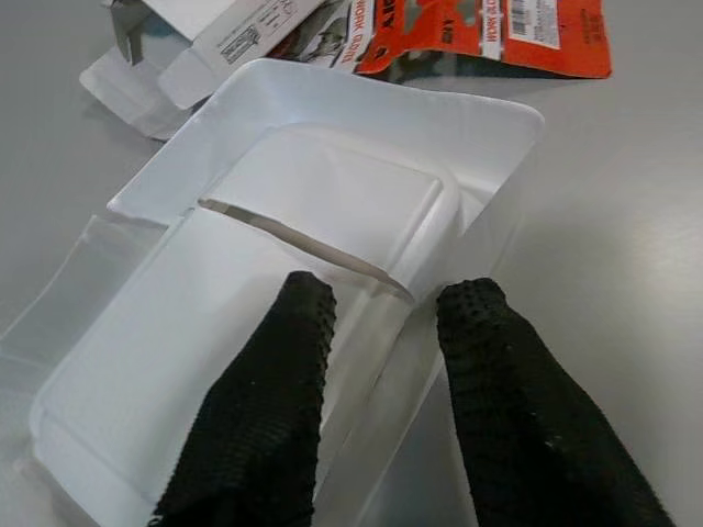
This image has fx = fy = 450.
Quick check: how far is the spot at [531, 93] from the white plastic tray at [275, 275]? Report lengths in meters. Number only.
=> 0.110
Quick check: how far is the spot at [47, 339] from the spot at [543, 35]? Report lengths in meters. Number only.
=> 0.192
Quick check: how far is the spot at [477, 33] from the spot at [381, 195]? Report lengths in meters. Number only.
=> 0.093
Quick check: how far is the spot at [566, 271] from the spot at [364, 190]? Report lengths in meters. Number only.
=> 0.057
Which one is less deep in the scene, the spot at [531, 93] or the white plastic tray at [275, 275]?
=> white plastic tray at [275, 275]
